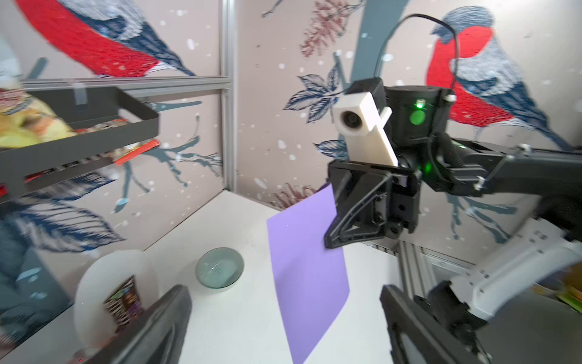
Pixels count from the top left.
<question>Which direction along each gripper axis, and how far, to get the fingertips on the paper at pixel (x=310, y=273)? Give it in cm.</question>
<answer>Right by 1.8 centimetres; down by 5.1 centimetres; forward by 5.2 centimetres</answer>
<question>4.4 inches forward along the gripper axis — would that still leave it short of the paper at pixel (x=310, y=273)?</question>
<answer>No</answer>
